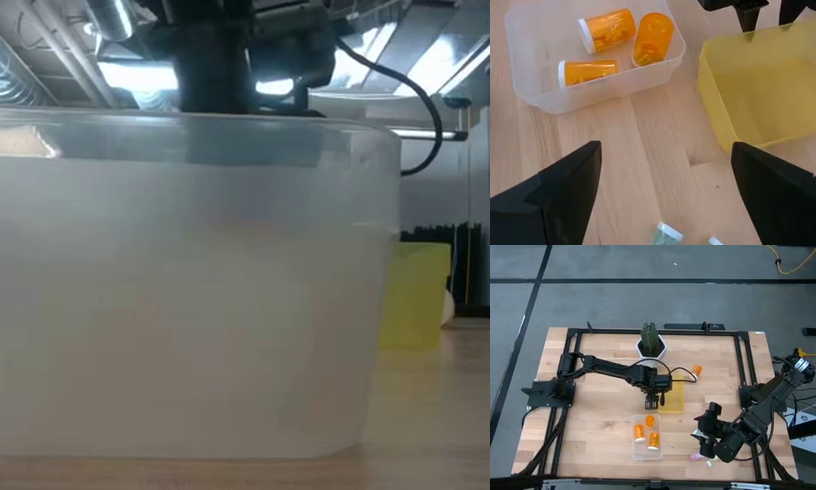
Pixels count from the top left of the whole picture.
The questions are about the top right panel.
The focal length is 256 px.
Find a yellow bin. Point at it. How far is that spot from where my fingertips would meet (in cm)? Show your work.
Where the fingertips would meet: pixel (669, 150), depth ~ 10.9 cm
Yellow bin: pixel (774, 91), depth ~ 33.7 cm
Forward = object depth - fingertip depth = 33.7 - 10.9 = 22.8 cm
Right of the fingertips ~ 16.2 cm
Down from the fingertips ~ -4.0 cm
Distance = sqrt(forward**2 + right**2 + down**2) = sqrt(22.8**2 + 16.2**2 + (-4.0)**2) = 28.3 cm
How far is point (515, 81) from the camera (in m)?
0.267
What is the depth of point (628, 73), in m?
0.276
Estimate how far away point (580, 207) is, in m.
0.080
